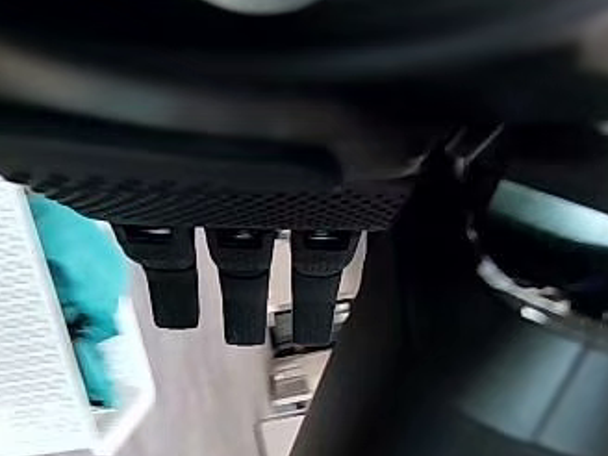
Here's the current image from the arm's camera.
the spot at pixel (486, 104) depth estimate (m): 0.057
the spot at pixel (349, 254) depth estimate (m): 0.140
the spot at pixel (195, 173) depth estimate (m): 0.068
